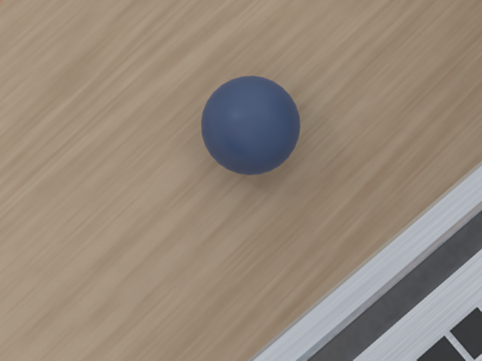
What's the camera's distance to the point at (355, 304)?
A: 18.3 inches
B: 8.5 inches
B

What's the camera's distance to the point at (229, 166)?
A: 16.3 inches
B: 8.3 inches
A

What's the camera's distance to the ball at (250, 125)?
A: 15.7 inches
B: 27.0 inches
A

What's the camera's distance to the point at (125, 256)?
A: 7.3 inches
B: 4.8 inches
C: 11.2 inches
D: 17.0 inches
D

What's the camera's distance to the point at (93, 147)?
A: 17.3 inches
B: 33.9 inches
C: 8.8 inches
A

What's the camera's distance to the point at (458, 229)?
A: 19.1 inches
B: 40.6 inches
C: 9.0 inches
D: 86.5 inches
C

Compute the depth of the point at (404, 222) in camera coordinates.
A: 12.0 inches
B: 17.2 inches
B

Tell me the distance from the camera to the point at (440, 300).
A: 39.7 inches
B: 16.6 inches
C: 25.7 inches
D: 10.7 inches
B

